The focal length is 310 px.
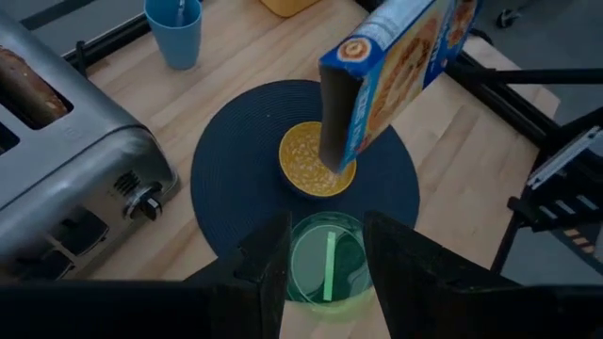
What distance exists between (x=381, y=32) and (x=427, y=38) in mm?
100

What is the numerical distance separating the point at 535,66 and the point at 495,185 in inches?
90.70

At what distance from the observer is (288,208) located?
1.564 ft

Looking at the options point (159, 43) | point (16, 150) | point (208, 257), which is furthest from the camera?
point (159, 43)

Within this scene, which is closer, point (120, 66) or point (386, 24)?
point (386, 24)

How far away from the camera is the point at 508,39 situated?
231.3cm

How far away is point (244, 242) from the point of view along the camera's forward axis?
3.07 inches

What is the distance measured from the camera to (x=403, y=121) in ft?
1.978

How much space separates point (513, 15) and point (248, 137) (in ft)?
9.288

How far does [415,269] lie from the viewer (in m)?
0.068

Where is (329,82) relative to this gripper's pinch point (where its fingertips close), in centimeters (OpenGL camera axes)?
(1.3, 10.0, -16.4)

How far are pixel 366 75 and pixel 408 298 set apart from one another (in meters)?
0.218

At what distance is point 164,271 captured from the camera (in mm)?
403

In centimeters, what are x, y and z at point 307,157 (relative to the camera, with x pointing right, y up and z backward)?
(0.6, 2.2, -46.5)

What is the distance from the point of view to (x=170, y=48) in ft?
1.538

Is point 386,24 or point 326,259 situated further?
point 326,259

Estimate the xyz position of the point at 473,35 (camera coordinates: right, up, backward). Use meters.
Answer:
(0.425, 0.343, -0.757)

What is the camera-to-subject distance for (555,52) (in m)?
2.396

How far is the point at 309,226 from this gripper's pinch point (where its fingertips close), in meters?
0.368

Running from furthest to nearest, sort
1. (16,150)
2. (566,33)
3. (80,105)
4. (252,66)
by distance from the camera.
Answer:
(566,33), (252,66), (80,105), (16,150)

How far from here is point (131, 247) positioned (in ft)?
1.324

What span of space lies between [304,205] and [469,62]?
530 millimetres

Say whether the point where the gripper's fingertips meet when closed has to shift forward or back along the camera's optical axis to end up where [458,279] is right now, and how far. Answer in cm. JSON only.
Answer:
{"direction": "back", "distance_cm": 5.0}

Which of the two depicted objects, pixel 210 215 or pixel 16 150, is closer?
pixel 16 150

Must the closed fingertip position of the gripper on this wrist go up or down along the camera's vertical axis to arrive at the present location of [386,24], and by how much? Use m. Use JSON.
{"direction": "up", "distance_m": 0.152}

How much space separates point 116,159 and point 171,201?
0.572 ft

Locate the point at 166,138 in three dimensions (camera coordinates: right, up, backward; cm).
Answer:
(-21.2, 5.2, -46.9)
